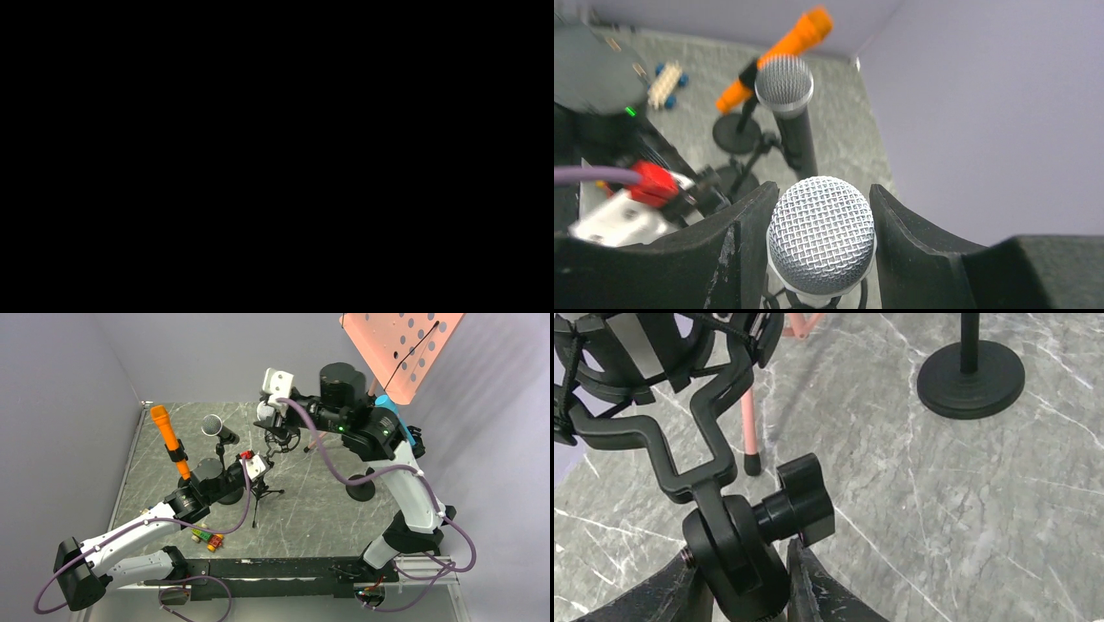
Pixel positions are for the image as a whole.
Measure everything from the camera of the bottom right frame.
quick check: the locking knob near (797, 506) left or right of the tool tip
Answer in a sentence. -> To bring the tool in line with the locking knob near (797, 506), nudge it right.
